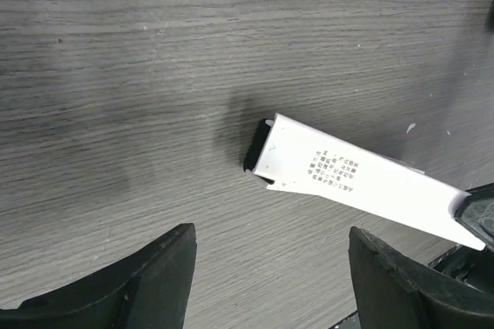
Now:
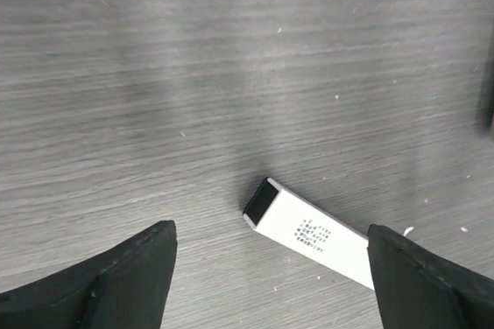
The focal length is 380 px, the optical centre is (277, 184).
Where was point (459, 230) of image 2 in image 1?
[445, 133]
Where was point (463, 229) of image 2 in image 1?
[448, 133]
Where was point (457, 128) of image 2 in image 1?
[472, 14]
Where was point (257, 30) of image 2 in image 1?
out of view
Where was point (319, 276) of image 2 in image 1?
hidden
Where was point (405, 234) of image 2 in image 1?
[408, 131]
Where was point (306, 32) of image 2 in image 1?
out of view
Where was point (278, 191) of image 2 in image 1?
moved
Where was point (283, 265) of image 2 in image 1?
hidden
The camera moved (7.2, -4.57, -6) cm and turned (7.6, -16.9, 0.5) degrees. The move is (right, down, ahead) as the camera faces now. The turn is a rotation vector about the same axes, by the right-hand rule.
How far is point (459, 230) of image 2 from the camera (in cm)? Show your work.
Match in image 1: (445, 133)
Lens distortion: small
With the camera's turn undone = (445, 133) rotated by (-7.6, 16.9, -0.5) degrees = (601, 177)
Parallax in x = 601 - 459 = 142 px
Pixels from centre = 601 - 277 = 324 px
Depth = (focal length * move right - pixels from centre * move ahead) / parallax = (380 * 7.2 - 324 * (-6)) / 142 = (2736 - (-1944)) / 142 = 4680 / 142 = 33.0 cm
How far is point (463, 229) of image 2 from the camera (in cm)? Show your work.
Match in image 1: (448, 133)
Lens distortion: small
With the camera's turn undone = (448, 133) rotated by (-7.6, 16.9, -0.5) degrees = (606, 176)
Parallax in x = 606 - 463 = 143 px
Pixels from centre = 606 - 277 = 329 px
Depth = (focal length * move right - pixels from centre * move ahead) / parallax = (380 * 7.2 - 329 * (-6)) / 143 = (2736 - (-1974)) / 143 = 4710 / 143 = 32.9 cm
